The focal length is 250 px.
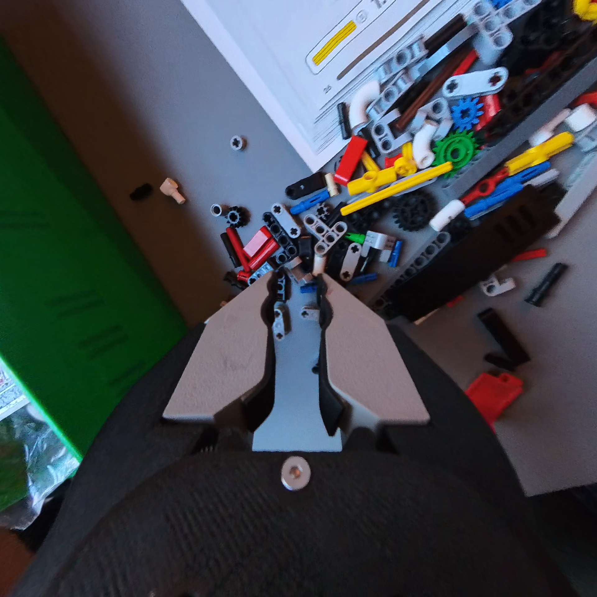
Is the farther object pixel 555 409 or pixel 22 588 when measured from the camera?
pixel 555 409

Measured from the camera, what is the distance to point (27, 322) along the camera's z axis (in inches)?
4.08

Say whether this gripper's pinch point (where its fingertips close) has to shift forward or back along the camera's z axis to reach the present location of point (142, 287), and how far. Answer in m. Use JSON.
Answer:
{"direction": "forward", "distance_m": 0.019}

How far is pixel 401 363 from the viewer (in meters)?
0.079

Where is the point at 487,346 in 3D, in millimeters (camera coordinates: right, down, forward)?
(116, 30, 154)

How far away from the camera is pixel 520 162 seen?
119 mm

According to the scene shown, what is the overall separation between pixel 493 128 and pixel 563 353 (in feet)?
0.432

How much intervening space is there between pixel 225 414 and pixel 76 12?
0.240m

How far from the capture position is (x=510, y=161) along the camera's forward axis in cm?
12.0

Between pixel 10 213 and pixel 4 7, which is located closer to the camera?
pixel 10 213

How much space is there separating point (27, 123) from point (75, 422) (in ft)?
0.571

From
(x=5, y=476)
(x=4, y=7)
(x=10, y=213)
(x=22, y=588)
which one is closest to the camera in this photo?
(x=22, y=588)

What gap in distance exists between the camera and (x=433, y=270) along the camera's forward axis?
135 millimetres

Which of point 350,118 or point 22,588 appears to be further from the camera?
point 350,118

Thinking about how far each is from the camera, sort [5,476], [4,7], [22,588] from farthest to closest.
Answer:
[5,476] → [4,7] → [22,588]

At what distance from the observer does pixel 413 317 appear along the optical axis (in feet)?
0.484

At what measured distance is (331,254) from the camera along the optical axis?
151 mm

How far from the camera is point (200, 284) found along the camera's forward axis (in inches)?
7.26

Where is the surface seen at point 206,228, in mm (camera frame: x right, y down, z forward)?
(-62, -48, 170)

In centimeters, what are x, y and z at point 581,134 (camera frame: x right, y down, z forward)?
(12.6, -7.3, 11.2)

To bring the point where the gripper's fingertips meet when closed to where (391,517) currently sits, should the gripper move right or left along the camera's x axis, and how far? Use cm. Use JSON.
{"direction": "right", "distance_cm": 1.7}

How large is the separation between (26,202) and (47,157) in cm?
4.4

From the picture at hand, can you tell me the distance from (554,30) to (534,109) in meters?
0.027

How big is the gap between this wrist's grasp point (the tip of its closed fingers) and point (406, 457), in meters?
0.112

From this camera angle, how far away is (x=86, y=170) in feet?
0.568

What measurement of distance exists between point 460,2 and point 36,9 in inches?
9.30

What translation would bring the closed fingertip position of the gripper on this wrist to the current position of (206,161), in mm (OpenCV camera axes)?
(-57, -70, 4)
